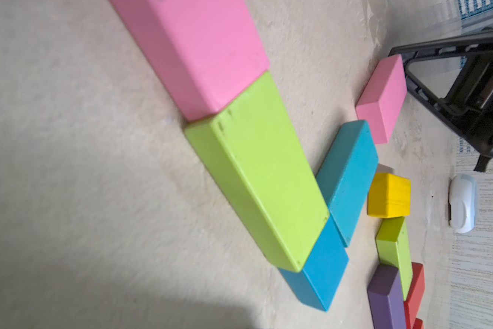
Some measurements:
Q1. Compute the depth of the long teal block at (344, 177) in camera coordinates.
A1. 11.5 centimetres

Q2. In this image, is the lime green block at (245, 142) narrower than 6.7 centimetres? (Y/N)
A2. Y

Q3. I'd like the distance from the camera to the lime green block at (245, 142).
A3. 6.9 centimetres

